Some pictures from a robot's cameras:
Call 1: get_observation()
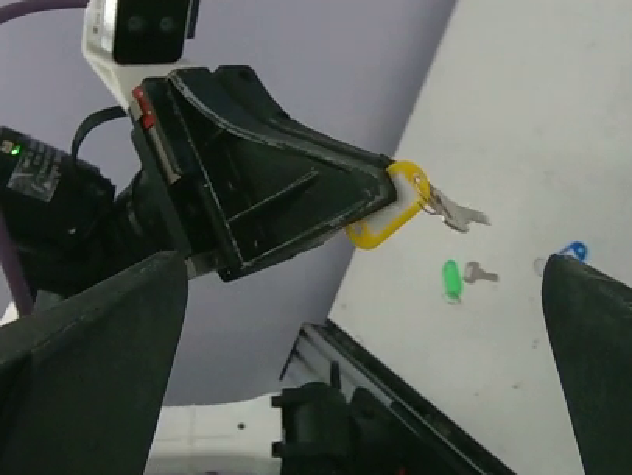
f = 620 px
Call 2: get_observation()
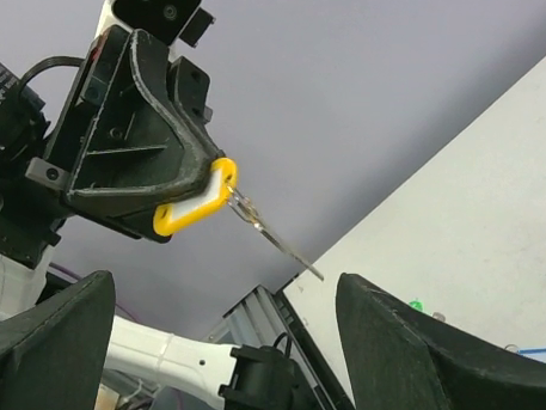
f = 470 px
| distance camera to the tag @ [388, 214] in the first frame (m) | 0.254 |
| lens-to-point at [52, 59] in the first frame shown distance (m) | 0.712 |
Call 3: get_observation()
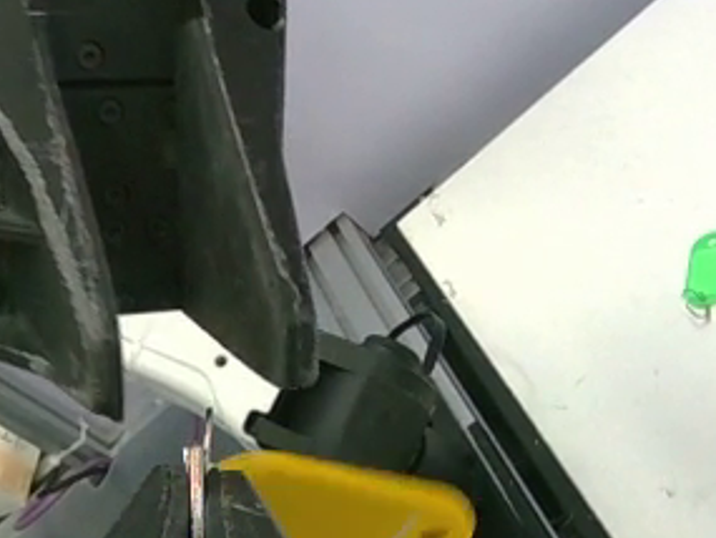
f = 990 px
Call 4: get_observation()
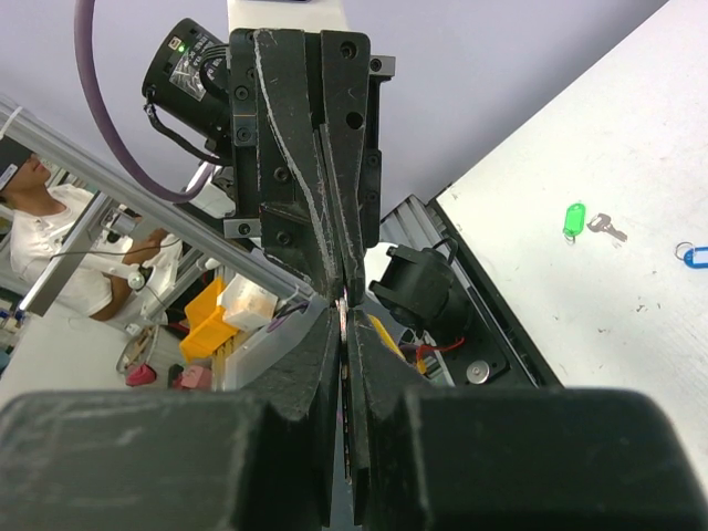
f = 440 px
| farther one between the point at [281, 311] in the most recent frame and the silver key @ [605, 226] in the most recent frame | point at [281, 311] in the most recent frame |
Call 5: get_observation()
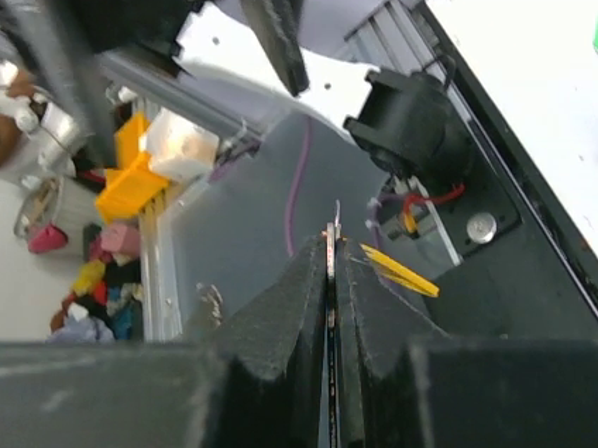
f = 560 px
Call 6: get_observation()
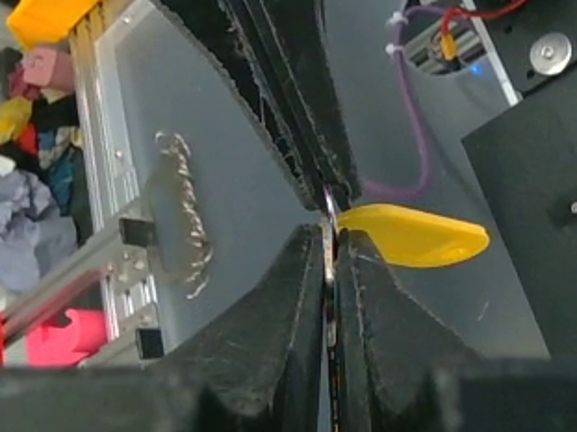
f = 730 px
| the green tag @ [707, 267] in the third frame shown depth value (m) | 0.582 |
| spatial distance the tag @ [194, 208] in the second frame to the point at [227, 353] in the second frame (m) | 0.397 |
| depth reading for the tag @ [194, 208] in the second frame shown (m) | 0.174 |
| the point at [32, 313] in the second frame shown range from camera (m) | 0.101 |
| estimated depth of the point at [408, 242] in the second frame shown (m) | 0.706 |
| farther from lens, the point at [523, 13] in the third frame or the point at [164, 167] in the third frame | point at [523, 13] in the third frame |
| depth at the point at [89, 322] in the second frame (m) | 0.118 |
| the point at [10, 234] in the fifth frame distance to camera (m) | 2.595 |
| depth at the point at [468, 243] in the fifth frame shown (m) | 0.527 |
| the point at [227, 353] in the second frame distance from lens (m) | 0.533 |
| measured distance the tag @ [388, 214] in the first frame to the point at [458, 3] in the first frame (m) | 0.700 |
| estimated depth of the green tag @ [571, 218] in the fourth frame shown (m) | 0.547 |
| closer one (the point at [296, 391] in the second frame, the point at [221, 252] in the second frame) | point at [296, 391] in the second frame |
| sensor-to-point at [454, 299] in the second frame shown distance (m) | 0.594 |
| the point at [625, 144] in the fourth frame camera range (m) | 0.546 |
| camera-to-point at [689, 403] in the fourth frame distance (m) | 0.374 |
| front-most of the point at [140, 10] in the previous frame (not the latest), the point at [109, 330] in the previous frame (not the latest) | point at [140, 10] in the previous frame (not the latest) |
